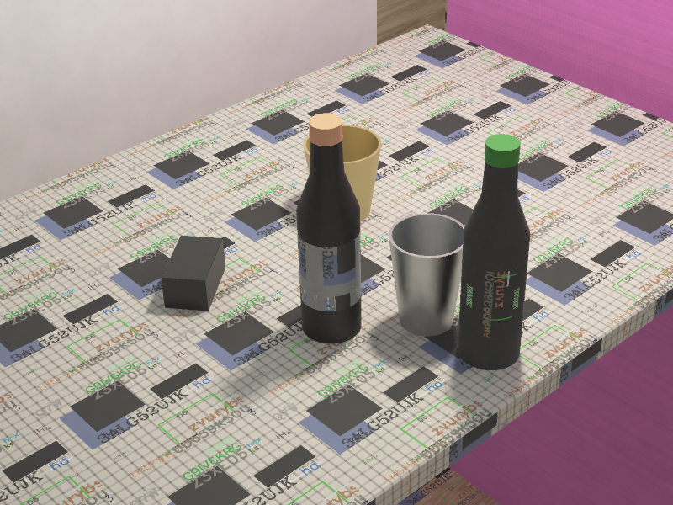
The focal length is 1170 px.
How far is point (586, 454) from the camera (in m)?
1.988
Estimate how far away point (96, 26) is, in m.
1.519
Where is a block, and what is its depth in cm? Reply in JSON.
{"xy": [193, 273], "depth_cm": 118.8}
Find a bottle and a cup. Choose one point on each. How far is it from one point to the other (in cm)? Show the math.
Bottle: pixel (495, 263), depth ~ 104.3 cm
Cup: pixel (426, 275), depth ~ 110.5 cm
Difference across the image ~ 5.7 cm
Depth difference = 110.5 - 104.3 = 6.2 cm
Straight-line distance = sqrt(difference across the image**2 + depth difference**2) = sqrt(5.7**2 + 6.2**2) = 8.4 cm
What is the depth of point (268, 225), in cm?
132.7
